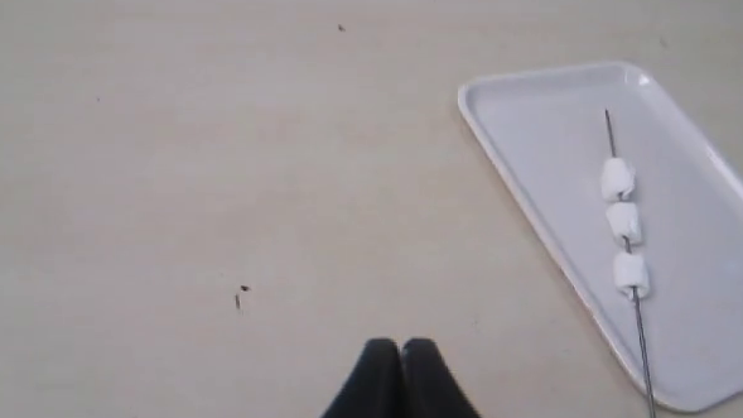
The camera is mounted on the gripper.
Sideways move to line up with the tray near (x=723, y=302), please. Give it in cm. Just the number. Positive means right. Answer: 20.8
what's the forward distance to the tray from the fingertips along the gripper's axis
Give it in cm. Just the number. Answer: 25.5
